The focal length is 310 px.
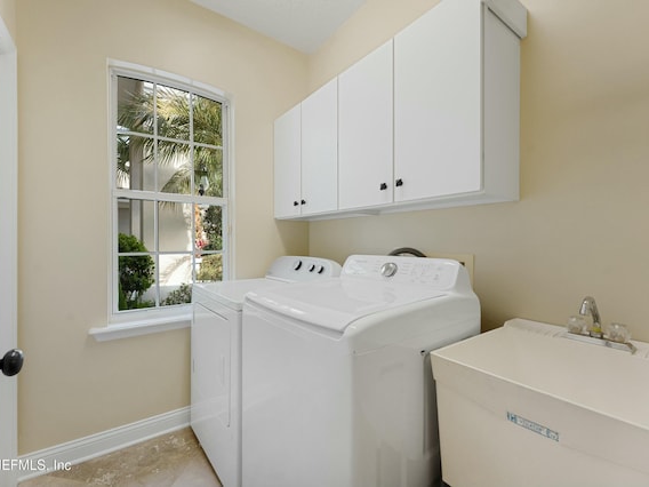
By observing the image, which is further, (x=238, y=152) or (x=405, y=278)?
(x=238, y=152)

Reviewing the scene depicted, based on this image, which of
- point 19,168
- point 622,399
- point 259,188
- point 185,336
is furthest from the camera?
point 259,188

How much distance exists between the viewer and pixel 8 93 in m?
1.43

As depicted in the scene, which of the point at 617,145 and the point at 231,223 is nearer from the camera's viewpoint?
the point at 617,145

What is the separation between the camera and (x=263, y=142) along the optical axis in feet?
7.86

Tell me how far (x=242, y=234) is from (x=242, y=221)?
4.1 inches

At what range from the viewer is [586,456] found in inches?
28.1

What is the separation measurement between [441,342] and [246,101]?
6.96ft

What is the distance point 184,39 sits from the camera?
2.01 metres

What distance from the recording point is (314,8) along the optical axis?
6.88ft

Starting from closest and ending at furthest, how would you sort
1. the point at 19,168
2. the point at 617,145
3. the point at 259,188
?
the point at 617,145 → the point at 19,168 → the point at 259,188

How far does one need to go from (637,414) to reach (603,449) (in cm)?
40

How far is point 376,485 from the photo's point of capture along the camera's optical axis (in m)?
0.91

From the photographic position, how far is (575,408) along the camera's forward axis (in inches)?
28.1

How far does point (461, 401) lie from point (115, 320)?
1924 mm

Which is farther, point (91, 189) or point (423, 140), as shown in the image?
point (91, 189)

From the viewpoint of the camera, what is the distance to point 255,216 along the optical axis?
2358 mm

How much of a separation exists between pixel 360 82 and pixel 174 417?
2.35 meters

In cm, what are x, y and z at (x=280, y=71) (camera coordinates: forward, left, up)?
(248, 36, 141)

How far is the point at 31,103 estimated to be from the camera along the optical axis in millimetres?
1522

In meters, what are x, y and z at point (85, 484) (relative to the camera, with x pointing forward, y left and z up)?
(1.52, 1.23, -1.24)

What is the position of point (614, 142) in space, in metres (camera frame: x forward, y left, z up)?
(1.15, -1.04, 0.36)

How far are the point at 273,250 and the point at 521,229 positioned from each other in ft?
5.50
